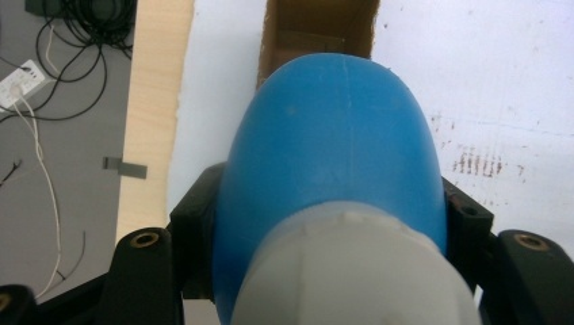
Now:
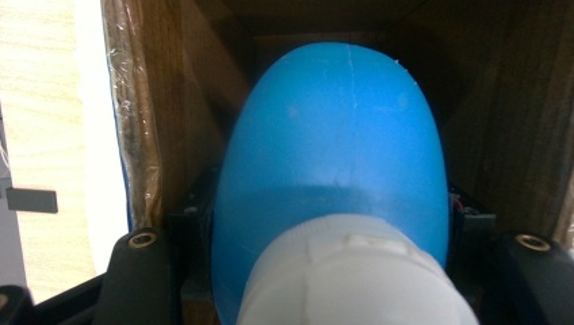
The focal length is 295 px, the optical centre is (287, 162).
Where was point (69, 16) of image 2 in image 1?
[175, 74]
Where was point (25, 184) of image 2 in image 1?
[129, 161]
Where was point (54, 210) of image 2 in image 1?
[145, 177]
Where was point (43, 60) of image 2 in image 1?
[156, 94]
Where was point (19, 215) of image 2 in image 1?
[122, 179]
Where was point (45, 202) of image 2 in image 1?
[140, 172]
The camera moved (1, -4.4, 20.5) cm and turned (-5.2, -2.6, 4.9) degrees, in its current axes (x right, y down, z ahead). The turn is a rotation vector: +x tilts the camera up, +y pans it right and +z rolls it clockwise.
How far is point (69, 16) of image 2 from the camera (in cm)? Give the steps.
Same point in image 1: (175, 74)
Lens distortion: small
With the camera's turn undone = (175, 74) rotated by (5.2, 2.6, -4.9) degrees = (179, 55)
Shift in x = 179 - 69 = 110 px
Pixels from centre = 179 - 287 = -108 px
Depth = (focal length * move right - pixels from centre * move ahead) / shift = (295 * 1 - (-108) * 20.5) / 110 = (295 - (-2214)) / 110 = 2509 / 110 = 22.8 cm
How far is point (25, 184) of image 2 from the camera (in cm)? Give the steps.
Same point in image 1: (129, 161)
Lens distortion: small
With the camera's turn undone = (129, 161) rotated by (5.2, 2.6, -4.9) degrees = (145, 147)
Shift in x = 145 - 25 = 120 px
Pixels from centre = 145 - 287 = -142 px
Depth = (focal length * move right - pixels from centre * move ahead) / shift = (295 * 1 - (-142) * 20.5) / 120 = (295 - (-2911)) / 120 = 3206 / 120 = 26.7 cm
